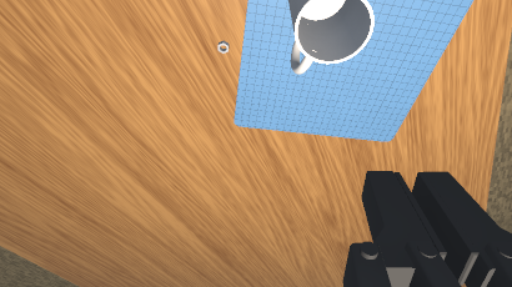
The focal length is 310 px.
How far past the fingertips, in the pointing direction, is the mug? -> around 28.3 centimeters
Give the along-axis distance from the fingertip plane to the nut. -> around 29.1 centimeters
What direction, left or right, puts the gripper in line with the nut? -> left
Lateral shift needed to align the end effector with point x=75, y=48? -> left by 28.9 centimeters
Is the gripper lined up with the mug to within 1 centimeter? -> no
